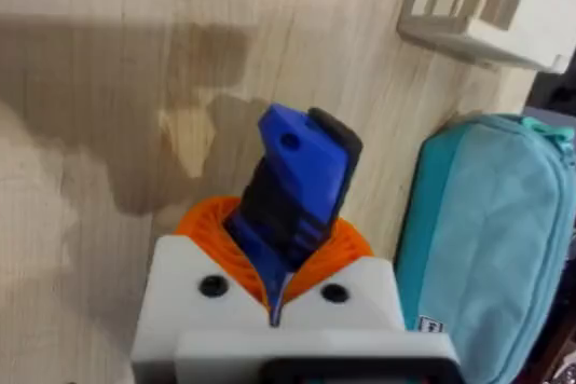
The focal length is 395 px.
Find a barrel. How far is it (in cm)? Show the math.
Location: (291, 179)
Opposite edges: (241, 197), (331, 229)
Size in the image = sqrt((331 - 241)^2 + (229 - 197)^2) = 96 px
Actual size: about 4.1 cm
Distance from the camera = focal length * actual size / size in the image = 395 * 4.1 / 96 = 16.9 cm
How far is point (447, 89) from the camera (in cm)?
29.4
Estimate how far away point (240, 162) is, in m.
0.23
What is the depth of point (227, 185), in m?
0.24
